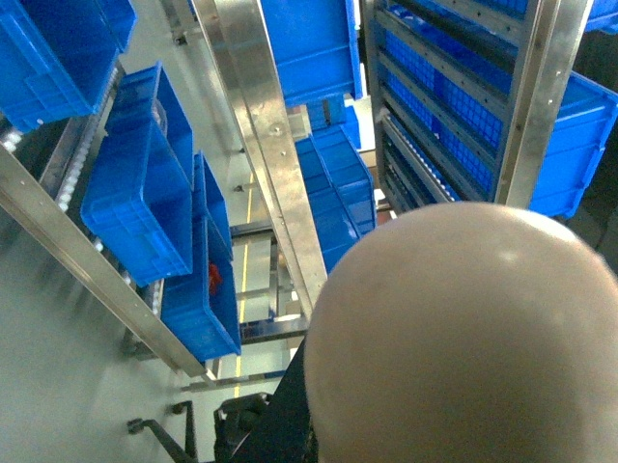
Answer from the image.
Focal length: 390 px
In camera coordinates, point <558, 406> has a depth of 6.1 cm.
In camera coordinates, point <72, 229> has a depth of 90.8 cm.
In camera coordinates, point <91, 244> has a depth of 94.8 cm.
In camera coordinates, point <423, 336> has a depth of 6.7 cm.
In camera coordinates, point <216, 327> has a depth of 135.2 cm.
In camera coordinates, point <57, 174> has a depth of 90.7 cm.
